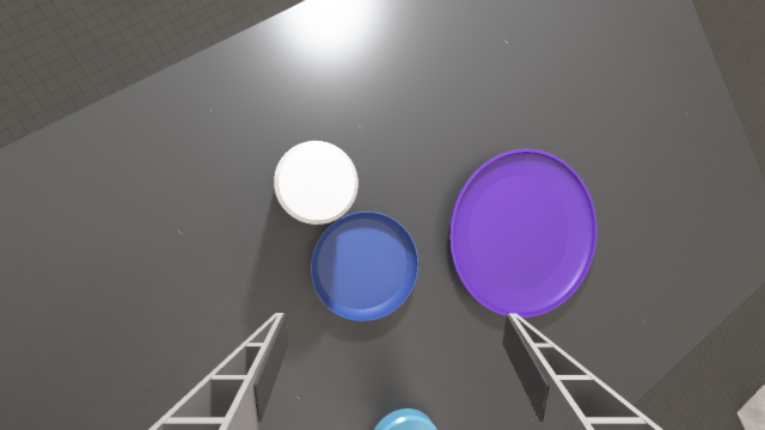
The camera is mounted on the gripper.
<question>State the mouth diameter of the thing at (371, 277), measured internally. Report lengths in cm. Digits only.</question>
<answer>13</answer>
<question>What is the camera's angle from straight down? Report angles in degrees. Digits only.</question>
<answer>15</answer>
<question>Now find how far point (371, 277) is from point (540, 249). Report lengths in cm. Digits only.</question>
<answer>24</answer>
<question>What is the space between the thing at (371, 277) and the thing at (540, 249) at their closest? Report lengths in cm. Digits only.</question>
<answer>5</answer>
